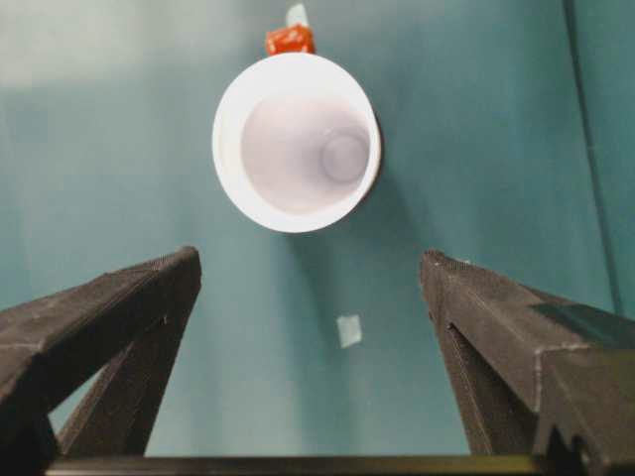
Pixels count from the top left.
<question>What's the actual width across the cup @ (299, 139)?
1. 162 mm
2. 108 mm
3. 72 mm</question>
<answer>3.</answer>
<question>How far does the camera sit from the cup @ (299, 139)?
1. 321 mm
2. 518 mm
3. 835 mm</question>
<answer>1.</answer>
